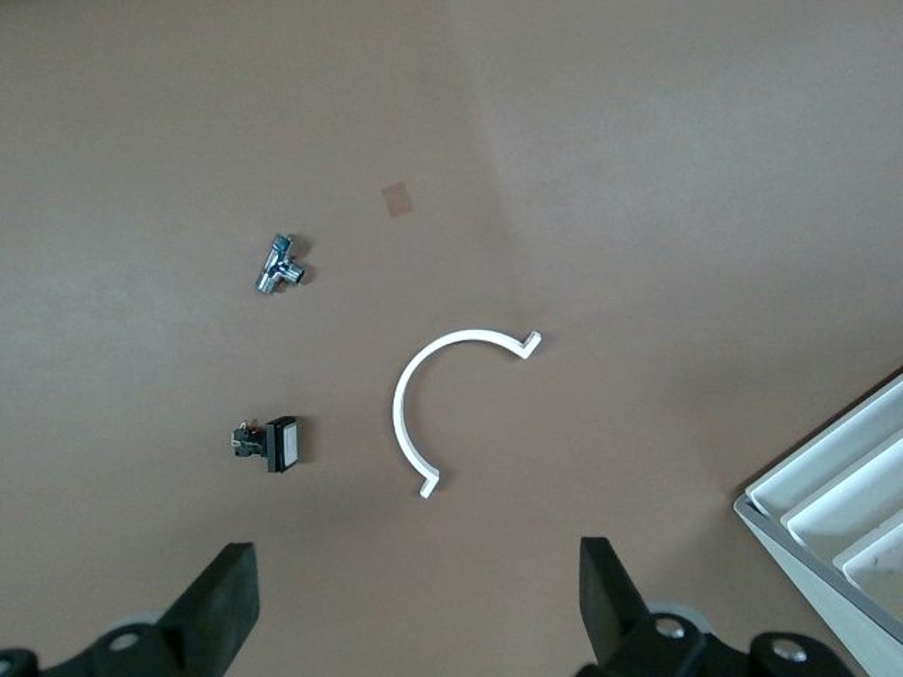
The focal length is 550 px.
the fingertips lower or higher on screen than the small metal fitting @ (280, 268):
Lower.
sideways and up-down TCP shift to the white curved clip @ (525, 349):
Right: 3 inches; up: 1 inch.
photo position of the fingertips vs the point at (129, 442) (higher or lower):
Lower.
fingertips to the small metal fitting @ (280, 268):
Left: 6 inches; up: 4 inches; forward: 15 inches.
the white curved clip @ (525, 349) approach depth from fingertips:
15 inches.
